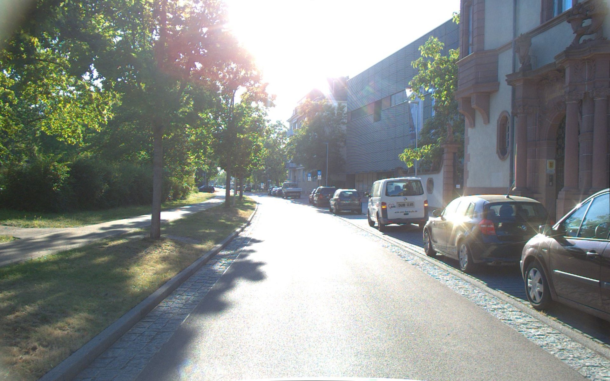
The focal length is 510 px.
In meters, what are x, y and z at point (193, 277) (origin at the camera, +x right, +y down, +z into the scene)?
(-1.97, 1.45, 8.65)

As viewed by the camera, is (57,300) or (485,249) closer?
(57,300)

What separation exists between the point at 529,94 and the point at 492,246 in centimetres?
1016

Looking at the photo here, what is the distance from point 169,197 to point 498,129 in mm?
25207

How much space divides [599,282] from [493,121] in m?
16.2

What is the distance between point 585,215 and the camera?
6.02 meters

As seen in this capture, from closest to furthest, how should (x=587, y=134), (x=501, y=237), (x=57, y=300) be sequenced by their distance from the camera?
(x=57, y=300) → (x=501, y=237) → (x=587, y=134)

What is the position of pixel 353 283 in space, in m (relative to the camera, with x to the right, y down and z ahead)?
(0.69, 1.44, 8.07)

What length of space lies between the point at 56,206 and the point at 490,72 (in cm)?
1760

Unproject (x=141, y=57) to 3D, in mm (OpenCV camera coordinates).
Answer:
(-3983, -2917, 12099)

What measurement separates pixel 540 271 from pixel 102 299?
223 inches

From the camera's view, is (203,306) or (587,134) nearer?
(203,306)

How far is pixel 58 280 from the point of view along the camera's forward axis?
23.8ft

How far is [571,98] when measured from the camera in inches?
583

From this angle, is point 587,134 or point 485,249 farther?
point 587,134

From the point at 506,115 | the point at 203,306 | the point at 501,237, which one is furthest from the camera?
the point at 506,115

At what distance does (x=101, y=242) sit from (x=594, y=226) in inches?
384

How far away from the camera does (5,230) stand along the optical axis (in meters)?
13.6

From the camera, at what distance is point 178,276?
8.24m

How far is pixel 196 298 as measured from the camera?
23.1 ft

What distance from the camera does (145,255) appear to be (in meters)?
9.86

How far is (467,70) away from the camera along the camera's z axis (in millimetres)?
21848

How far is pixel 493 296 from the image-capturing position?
24.9 feet
